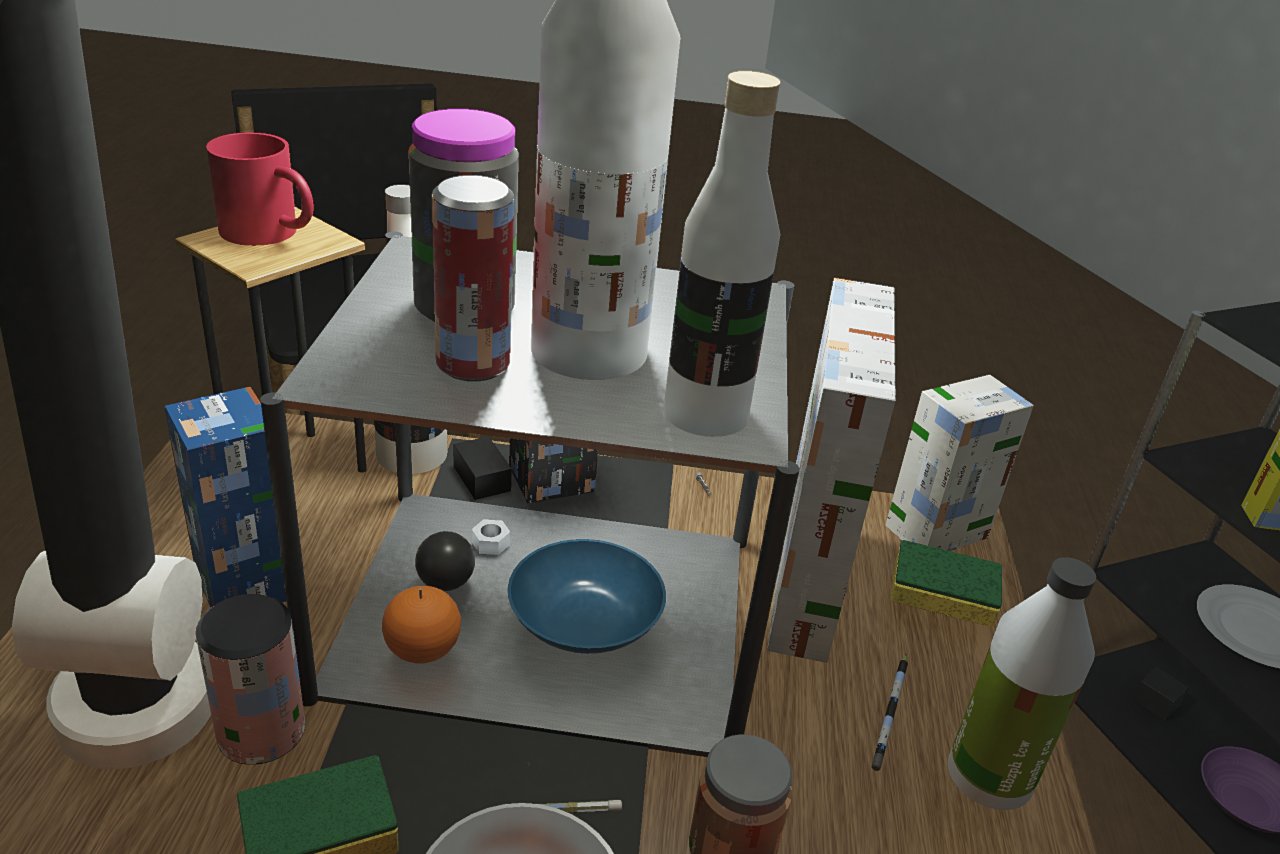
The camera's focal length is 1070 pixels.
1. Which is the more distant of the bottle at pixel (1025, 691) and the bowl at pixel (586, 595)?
the bowl
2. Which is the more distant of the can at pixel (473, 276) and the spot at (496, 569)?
the spot at (496, 569)
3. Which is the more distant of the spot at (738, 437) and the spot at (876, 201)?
the spot at (876, 201)
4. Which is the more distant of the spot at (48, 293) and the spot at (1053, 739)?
the spot at (1053, 739)
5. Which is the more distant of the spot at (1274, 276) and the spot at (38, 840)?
the spot at (1274, 276)
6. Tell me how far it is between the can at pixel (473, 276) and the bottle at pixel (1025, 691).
0.492 m
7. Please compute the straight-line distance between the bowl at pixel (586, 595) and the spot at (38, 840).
0.464 m
